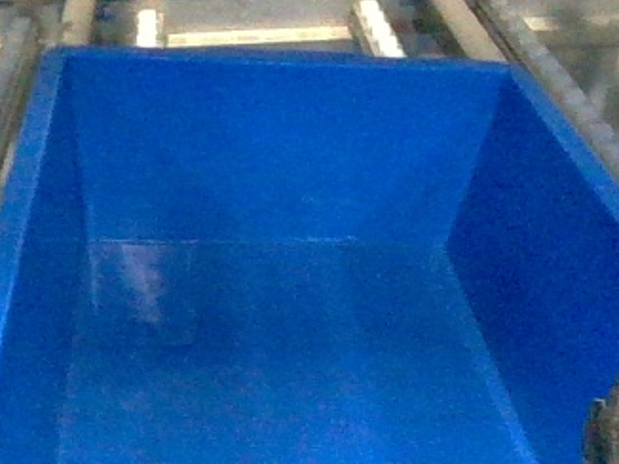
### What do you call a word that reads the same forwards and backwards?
A palindrome

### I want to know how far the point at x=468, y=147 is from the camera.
The point at x=468, y=147 sits about 64.6 cm away.

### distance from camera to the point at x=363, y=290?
About 63.9 cm from the camera.

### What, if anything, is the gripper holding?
Nothing visible

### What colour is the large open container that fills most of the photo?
The container is blue.

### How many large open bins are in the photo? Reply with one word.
One

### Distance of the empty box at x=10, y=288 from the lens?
Roughly 36.4 cm from the viewpoint.

